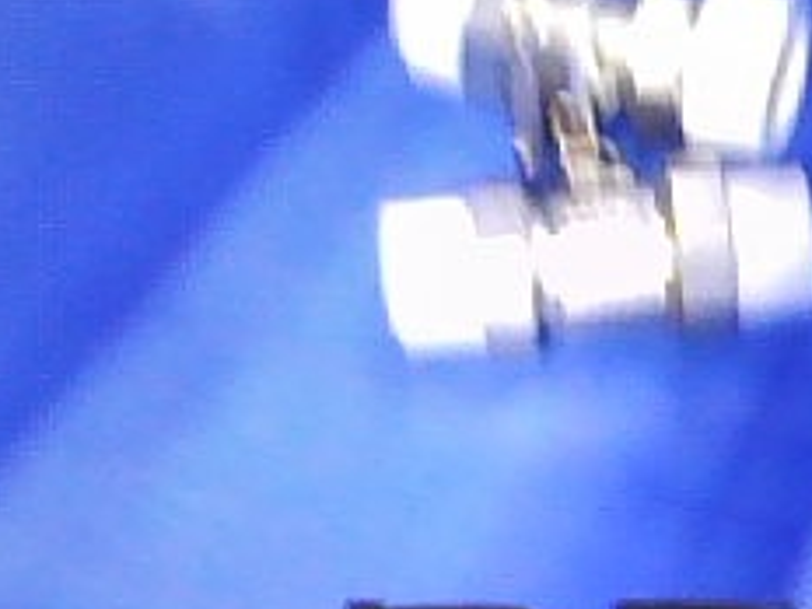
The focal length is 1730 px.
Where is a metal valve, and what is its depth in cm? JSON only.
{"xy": [505, 29], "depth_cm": 43.1}
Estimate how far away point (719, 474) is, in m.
0.366
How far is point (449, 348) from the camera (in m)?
0.389
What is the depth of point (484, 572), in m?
0.353
